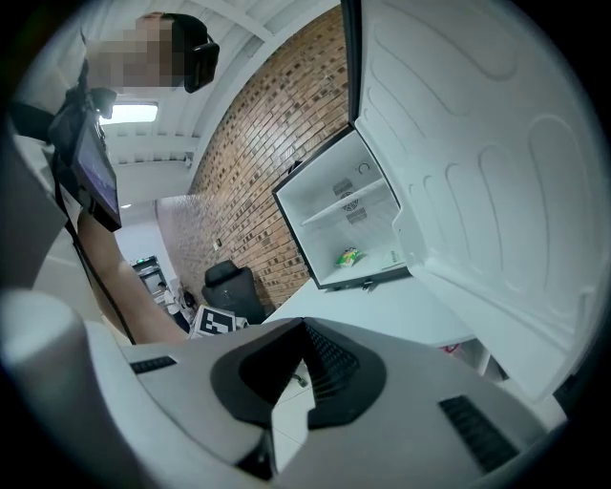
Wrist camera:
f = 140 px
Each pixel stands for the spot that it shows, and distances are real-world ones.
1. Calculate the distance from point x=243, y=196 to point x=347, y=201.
1018 millimeters
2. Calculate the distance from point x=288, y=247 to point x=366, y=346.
1067 millimeters
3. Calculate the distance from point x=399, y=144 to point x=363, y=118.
122 millimeters
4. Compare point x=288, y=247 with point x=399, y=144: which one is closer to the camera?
Point x=399, y=144
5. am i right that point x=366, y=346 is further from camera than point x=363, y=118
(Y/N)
N
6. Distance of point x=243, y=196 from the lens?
1187 millimeters
